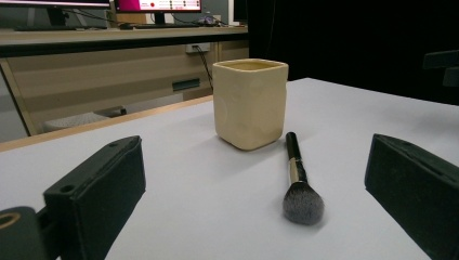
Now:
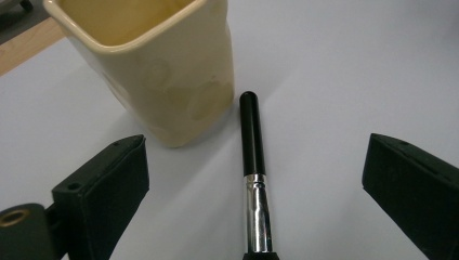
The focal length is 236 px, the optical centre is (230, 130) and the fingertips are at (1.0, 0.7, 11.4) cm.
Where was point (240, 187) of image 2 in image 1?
[285, 174]
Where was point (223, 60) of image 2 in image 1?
[281, 100]
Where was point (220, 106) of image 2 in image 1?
[274, 133]
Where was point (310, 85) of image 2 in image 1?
[330, 137]
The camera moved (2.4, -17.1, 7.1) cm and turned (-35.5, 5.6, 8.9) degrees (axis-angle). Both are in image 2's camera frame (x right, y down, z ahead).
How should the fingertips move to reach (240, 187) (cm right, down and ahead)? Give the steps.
In image 1: (285, 174)
Lens distortion: small
Without the rotation = (285, 174) rotated by (35.5, -5.6, -8.9) degrees = (259, 13)
Parallax in y = 13 − 187 = -174 px
Pixels from centre = 13 − 130 = -117 px
Depth = (focal length × move down − pixels from centre × move ahead) ÷ parallax = (236 × (-17.1) − (-117) × 7.1) ÷ (-174) = (-4035.6 − (-830.7)) ÷ (-174) = -3204.9 ÷ (-174) = 18.4 cm
Right of the camera = (x − centre x) × depth ÷ focal length = (240 − 230) × 18.4 ÷ 236 = 0.8 cm
Down from the camera = (y − centre y) × depth ÷ focal length = (187 − 130) × 18.4 ÷ 236 = 4.4 cm
Offset = (right, down, depth) − fingertips = (0.8, 4.4, 18.4) − (1.0, 0.7, 11.4) = (-0.2, 3.7, 7.0) cm
Between the fingers? no
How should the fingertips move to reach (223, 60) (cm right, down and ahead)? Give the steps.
In image 1: (281, 100)
Lens distortion: small
Without the rotation = (281, 100) rotated by (35.5, -5.6, -8.9) degrees = (249, -95)
Parallax in y = -95 − 60 = -155 px
Pixels from centre = -95 − 130 = -225 px
Depth = (focal length × move down − pixels from centre × move ahead) ÷ parallax = (236 × (-17.1) − (-225) × 7.1) ÷ (-155) = (-4035.6 − (-1597.5)) ÷ (-155) = -2438.1 ÷ (-155) = 15.7 cm
Right of the camera = (x − centre x) × depth ÷ focal length = (223 − 230) × 15.7 ÷ 236 = -0.5 cm
Down from the camera = (y − centre y) × depth ÷ focal length = (60 − 130) × 15.7 ÷ 236 = -4.7 cm
Offset = (right, down, depth) − fingertips = (-0.5, -4.7, 15.7) − (1.0, 0.7, 11.4) = (-1.5, -5.4, 4.3) cm
Between the fingers? no
